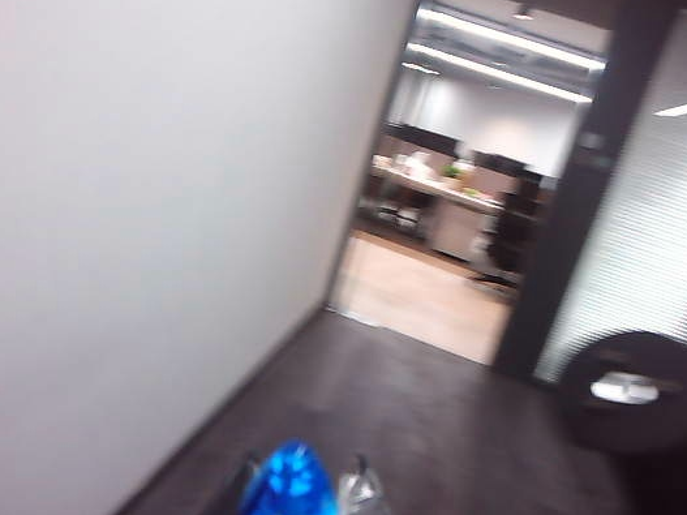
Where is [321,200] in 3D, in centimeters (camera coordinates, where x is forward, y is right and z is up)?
(227.4, -8.5, 22.1)

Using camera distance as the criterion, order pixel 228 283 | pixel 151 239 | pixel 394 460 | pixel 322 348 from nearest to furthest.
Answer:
pixel 151 239, pixel 228 283, pixel 394 460, pixel 322 348

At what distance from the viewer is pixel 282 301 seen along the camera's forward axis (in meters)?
2.219

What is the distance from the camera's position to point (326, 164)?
7.132ft

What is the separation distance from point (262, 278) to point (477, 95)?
279.3cm

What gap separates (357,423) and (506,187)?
2.553 meters

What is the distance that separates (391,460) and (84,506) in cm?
107.9

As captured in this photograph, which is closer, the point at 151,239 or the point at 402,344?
the point at 151,239

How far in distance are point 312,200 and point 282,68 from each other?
685 mm

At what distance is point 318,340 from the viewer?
2856 millimetres

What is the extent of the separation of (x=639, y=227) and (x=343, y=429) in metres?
1.887

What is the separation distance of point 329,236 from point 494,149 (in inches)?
80.82

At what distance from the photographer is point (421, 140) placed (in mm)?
4363

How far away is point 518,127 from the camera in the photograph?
408.9cm

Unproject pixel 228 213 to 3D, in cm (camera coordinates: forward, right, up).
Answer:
(150.7, -29.1, 11.3)

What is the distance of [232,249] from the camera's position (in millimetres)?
1610

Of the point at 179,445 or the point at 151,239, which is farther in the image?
the point at 179,445

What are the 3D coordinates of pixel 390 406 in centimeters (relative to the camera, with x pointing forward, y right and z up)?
(246.4, 19.5, -61.5)

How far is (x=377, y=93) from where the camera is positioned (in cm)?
258.5

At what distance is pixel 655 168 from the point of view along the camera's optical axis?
2924mm

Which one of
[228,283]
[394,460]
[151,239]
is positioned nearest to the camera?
[151,239]

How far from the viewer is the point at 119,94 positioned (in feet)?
3.168

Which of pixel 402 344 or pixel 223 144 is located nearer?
pixel 223 144
